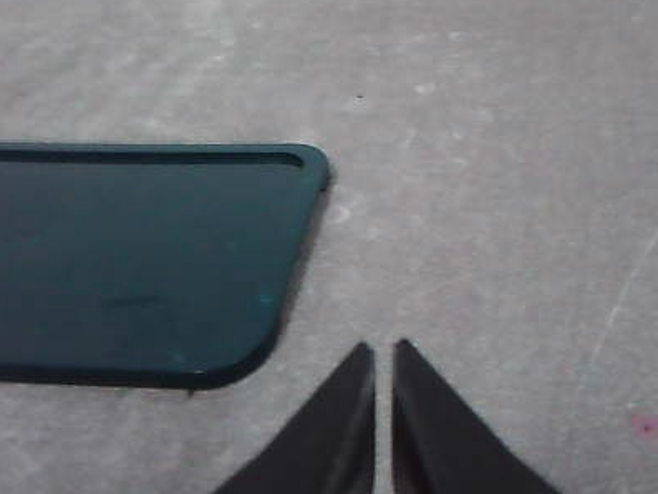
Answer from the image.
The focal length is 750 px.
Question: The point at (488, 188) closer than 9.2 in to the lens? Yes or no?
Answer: no

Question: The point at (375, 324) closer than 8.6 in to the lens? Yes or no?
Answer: no

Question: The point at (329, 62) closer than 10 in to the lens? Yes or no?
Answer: no

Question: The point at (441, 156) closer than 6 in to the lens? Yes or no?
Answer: no

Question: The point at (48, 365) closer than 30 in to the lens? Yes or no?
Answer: yes

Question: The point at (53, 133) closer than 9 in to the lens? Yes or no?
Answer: no

